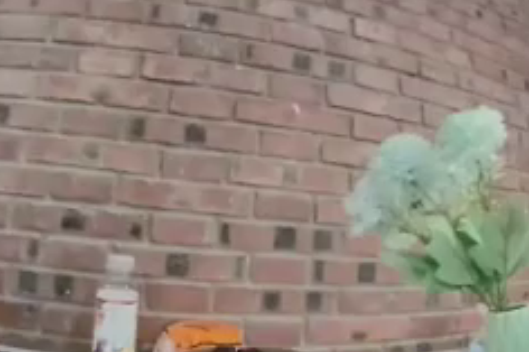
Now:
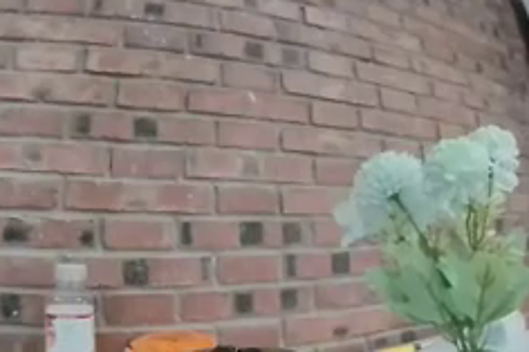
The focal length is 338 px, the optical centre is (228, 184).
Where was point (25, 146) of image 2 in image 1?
[84, 145]
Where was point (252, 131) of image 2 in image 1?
[294, 141]
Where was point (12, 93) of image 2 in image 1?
[74, 94]
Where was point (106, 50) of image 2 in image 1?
[161, 57]
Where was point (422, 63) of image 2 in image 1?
[469, 80]
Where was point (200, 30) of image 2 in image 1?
[251, 40]
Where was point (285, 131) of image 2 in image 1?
[326, 143]
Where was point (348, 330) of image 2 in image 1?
[366, 335]
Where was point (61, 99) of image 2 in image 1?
[118, 103]
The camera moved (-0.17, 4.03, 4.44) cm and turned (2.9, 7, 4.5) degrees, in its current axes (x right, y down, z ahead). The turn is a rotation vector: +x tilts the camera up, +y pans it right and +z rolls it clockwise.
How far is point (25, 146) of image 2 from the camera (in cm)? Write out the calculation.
Match in image 1: (84, 145)
Lens distortion: too large to triangulate
Estimated depth ≈ 48.2 cm
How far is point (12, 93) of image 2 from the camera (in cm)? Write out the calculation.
Match in image 1: (74, 94)
Lens distortion: too large to triangulate
Estimated depth ≈ 48.7 cm
